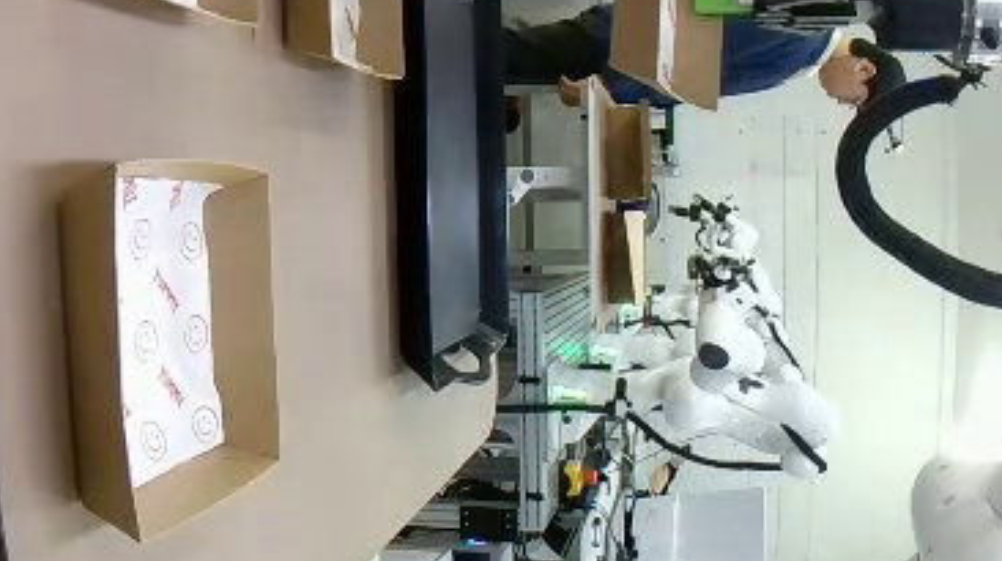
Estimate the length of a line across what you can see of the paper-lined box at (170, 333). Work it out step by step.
True size ≈ 15.7 cm
Edge pixels: (162, 159), (180, 522)
Apparent size = √((180 − 162)² + (522 − 159)²) = 363 px
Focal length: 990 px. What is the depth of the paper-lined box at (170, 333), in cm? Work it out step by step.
Depth = focal length × true size ÷ apparent size = 990 × 15.7 ÷ 363 = 42.8 cm
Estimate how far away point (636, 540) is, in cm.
298.0
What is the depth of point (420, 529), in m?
2.590
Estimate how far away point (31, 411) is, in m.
0.349
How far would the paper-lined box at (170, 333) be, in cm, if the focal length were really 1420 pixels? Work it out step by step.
Depth = focal length × true size ÷ apparent size = 1420 × 15.7 ÷ 363 = 61.4 cm
